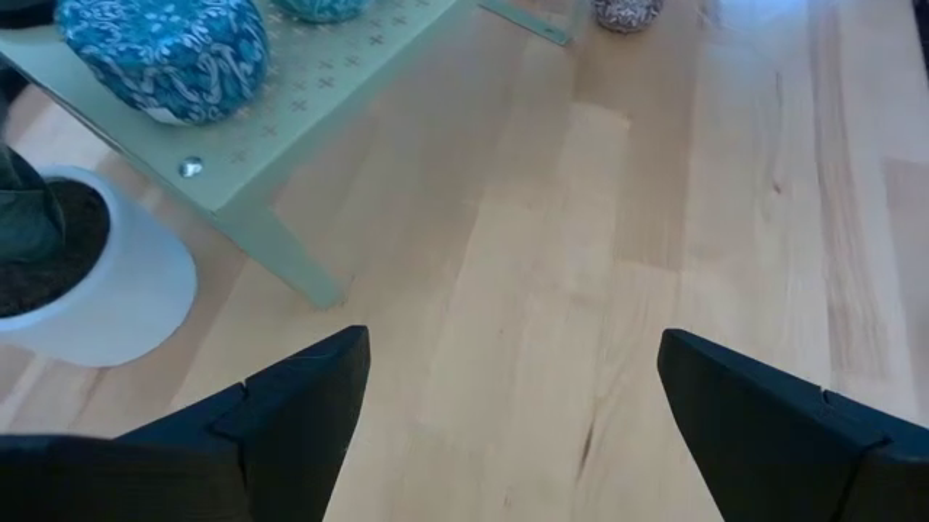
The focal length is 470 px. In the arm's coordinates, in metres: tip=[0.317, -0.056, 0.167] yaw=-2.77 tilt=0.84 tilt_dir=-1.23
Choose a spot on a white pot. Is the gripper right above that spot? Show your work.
White pot: pixel (111, 319)
Going straight down, the gripper lands at: (477, 447)
Error right in the image ≈ -0.196 m
Error up in the image ≈ 0.057 m
Image right, in the arm's axes = (cos(yaw), sin(yaw)) = (cos(-2.77), sin(-2.77)) = (-0.932, -0.363)
Image up, in the arm's axes = (-sin(yaw), cos(yaw)) = (0.363, -0.932)
Move = error right × image right + error up × image up = -0.196 × (-0.932, -0.363) + 0.057 × (0.363, -0.932) = (0.203, 0.018) m
Target = tip + move = (0.317, -0.056) + (0.203, 0.018) = (0.520, -0.038) m
Distance to move = √(0.203² + 0.018²) = 0.204 m
Lined up (within 0.02 m)? 0.204 ≥ 0.02, so no
